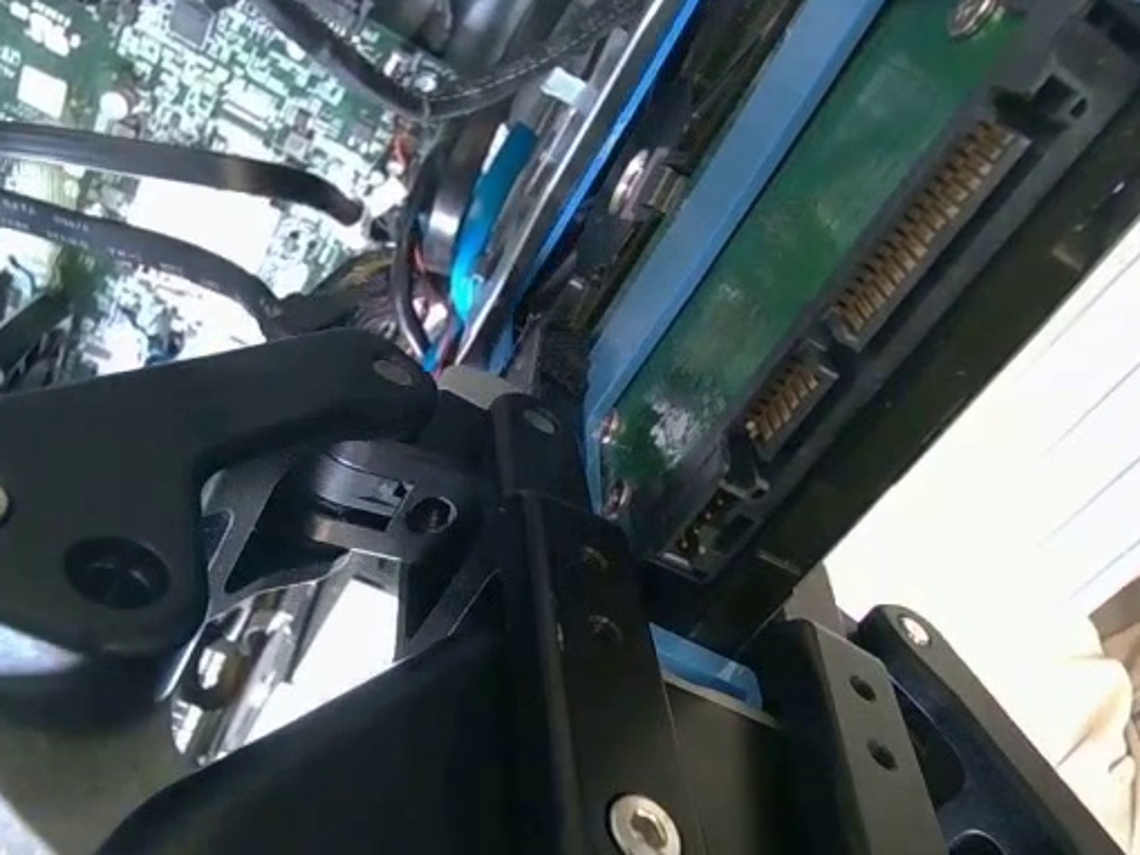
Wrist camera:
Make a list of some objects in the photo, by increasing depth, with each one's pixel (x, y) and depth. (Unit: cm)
blue cable: [496, 182], 21.6 cm
black cable: [402, 283], 24.5 cm
black cable: [357, 292], 26.1 cm

